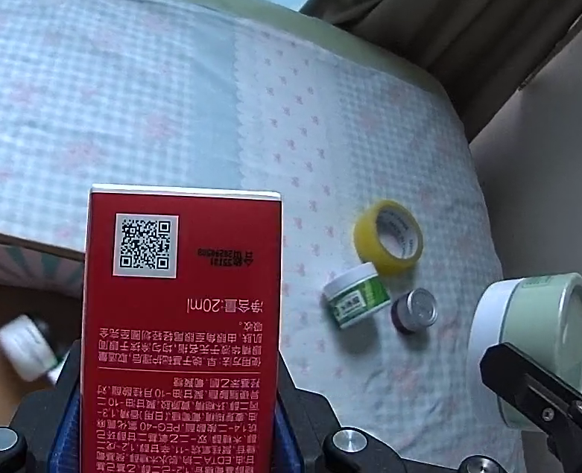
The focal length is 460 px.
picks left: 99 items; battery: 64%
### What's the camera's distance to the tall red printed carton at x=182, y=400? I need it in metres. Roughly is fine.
About 0.08 m

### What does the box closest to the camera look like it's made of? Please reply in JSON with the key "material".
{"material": "cardboard"}

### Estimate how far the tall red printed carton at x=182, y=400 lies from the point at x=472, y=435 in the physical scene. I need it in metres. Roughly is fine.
About 0.62 m

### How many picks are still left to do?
99 items

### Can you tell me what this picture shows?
A gripper is holding a printed box above a pale checked cloth with a yellow roll of tape and some small containers on it.

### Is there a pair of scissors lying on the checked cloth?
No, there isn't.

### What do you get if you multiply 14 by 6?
Multiplying 14 by 6 gives 84.

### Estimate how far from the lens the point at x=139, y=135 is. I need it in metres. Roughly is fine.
About 0.51 m

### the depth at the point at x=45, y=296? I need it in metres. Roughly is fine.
About 0.39 m

